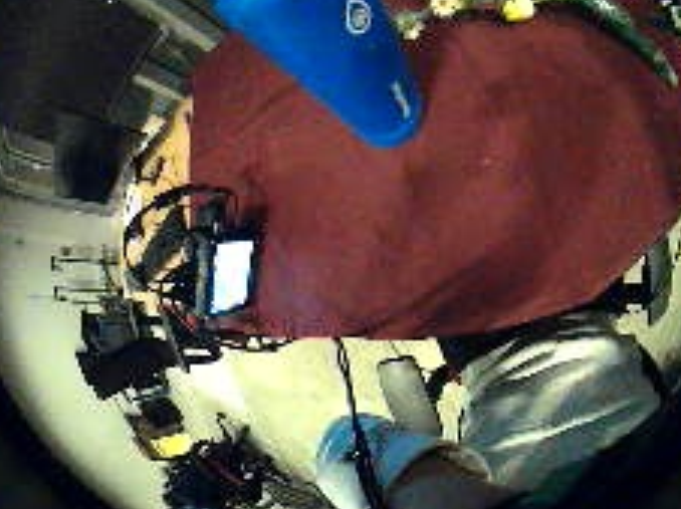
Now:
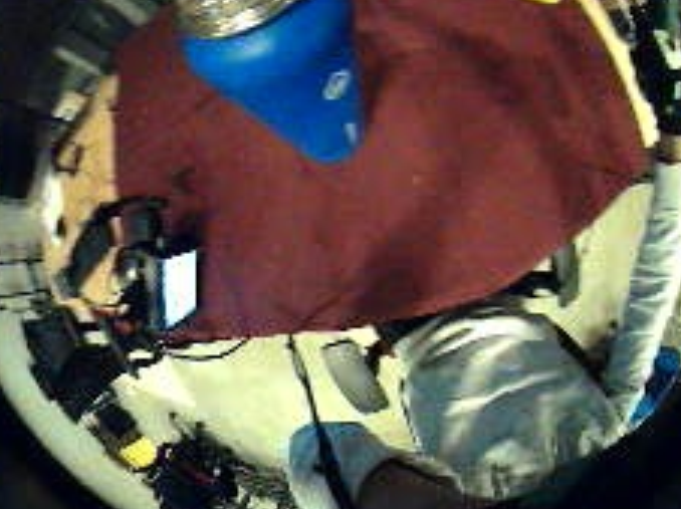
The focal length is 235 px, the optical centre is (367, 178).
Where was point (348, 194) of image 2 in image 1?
[410, 182]
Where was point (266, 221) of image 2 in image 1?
[326, 214]
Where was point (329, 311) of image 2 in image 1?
[387, 315]
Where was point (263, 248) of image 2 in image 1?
[322, 242]
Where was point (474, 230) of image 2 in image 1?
[556, 221]
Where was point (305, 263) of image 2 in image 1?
[364, 259]
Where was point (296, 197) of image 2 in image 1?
[356, 188]
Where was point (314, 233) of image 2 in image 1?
[374, 226]
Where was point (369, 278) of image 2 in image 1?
[433, 278]
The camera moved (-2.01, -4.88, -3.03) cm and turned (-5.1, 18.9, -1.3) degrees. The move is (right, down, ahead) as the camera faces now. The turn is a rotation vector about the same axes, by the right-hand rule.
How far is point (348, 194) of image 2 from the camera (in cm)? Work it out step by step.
In image 1: (410, 182)
Lens distortion: small
Without the rotation = (410, 182) rotated by (5.1, -18.9, 1.3) degrees = (332, 161)
Parallax in y = 161 - 194 = -33 px
Pixels from centre = 161 - 178 = -17 px
Depth = (focal length * move down - pixels from centre * move ahead) / parallax = (235 * (-4.88) - (-17) * (-3.03)) / (-33) = (-1146.8 - 51.51) / (-33) = -1198.31 / (-33) = 36.3 cm
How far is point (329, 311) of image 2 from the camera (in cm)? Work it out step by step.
In image 1: (387, 315)
Lens distortion: too large to triangulate
Depth by eye: about 35.7 cm
